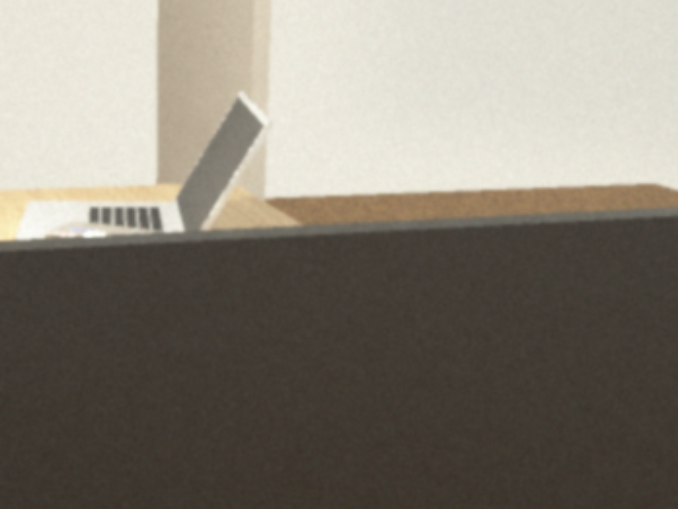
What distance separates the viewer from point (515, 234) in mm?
595

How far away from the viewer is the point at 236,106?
1768 millimetres

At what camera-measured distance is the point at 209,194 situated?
5.199 ft

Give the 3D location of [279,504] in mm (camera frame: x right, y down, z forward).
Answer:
(-31, 131, 577)

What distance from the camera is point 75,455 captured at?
1.718 ft

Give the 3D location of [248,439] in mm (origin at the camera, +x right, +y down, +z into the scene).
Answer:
(-46, 95, 560)

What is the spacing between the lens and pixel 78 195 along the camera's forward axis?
6.255 feet

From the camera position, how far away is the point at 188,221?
162.2 centimetres

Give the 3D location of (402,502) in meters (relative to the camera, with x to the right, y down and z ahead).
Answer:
(0.035, 0.137, 0.609)

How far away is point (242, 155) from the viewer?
1.52 meters

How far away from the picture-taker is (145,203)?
71.53 inches

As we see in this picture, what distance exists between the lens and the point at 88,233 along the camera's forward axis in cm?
132.0
